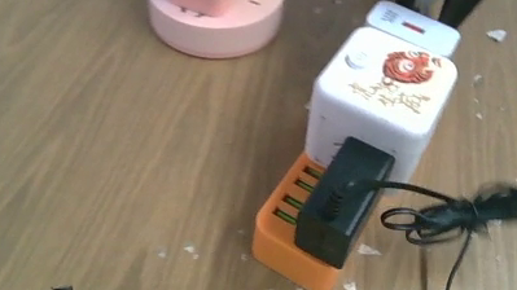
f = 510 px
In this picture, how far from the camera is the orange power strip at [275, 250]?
254 millimeters
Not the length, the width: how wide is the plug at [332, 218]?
27 millimeters
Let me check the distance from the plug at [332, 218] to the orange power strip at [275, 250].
52 millimeters
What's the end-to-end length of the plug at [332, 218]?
57 millimeters
